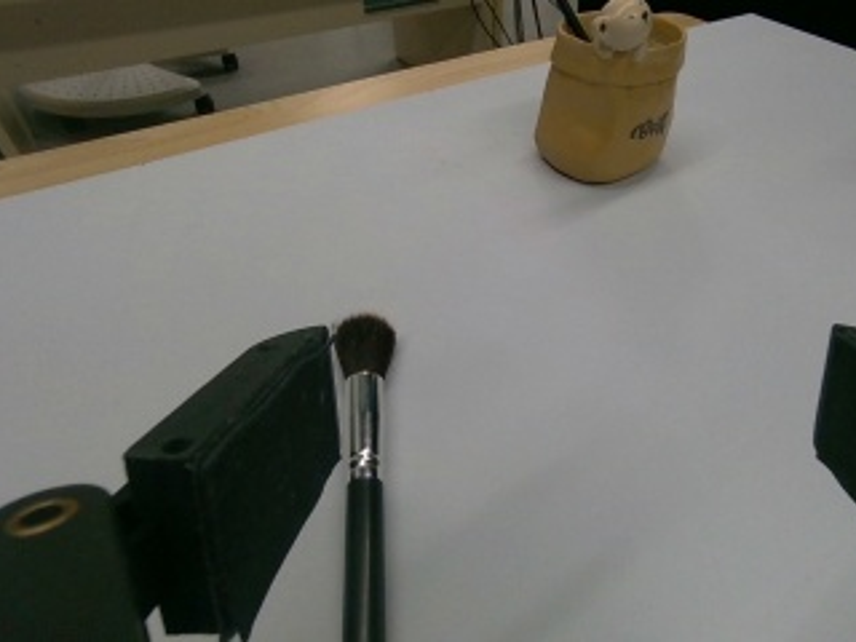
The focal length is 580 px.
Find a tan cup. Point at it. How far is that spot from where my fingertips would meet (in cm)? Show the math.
Where the fingertips would meet: pixel (566, 358), depth: about 11.4 cm
Tan cup: pixel (608, 94), depth: about 31.5 cm
Forward = object depth - fingertip depth = 31.5 - 11.4 = 20.1 cm
Right of the fingertips: about 4.0 cm
Down from the fingertips: about -13.0 cm
Total distance = sqrt(forward^2 + right^2 + down^2) = sqrt(20.1^2 + 4.0^2 + (-13.0)^2) = 24.3 cm
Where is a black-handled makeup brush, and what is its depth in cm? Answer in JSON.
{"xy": [365, 333], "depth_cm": 23.6}
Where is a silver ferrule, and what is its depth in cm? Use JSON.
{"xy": [365, 381], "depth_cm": 22.1}
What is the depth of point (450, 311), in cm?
26.7
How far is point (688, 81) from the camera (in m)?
0.476
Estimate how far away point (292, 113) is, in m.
0.444
